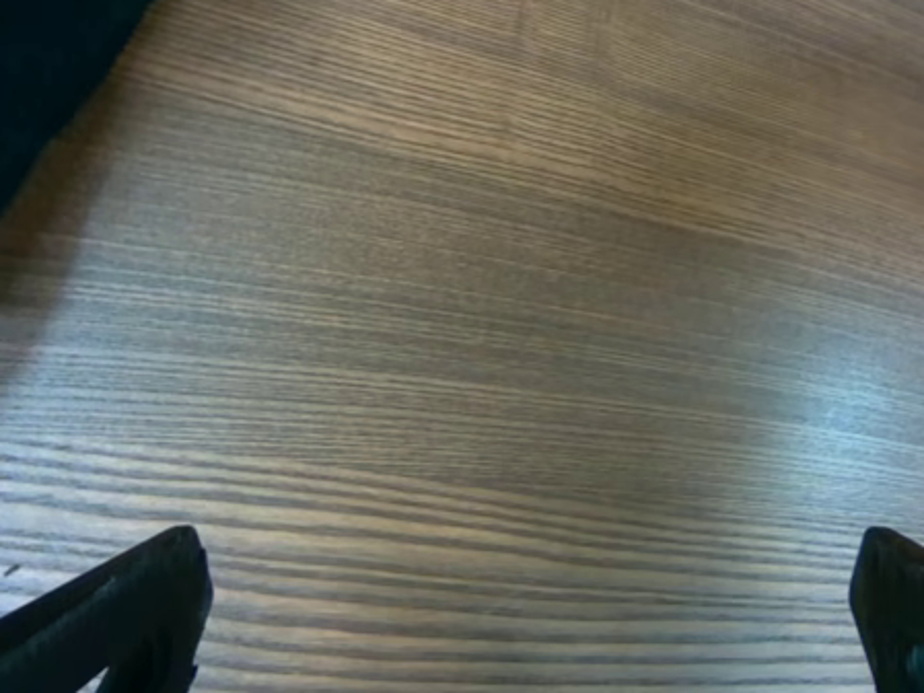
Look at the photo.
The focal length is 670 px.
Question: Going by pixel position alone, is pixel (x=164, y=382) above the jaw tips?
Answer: yes

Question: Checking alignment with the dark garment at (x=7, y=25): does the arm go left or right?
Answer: left

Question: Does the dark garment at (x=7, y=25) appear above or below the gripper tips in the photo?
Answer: above

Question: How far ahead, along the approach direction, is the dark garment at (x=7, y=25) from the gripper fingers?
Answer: 12.5 cm

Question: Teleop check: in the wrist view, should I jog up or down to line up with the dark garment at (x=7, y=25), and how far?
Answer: up by 6.6 cm

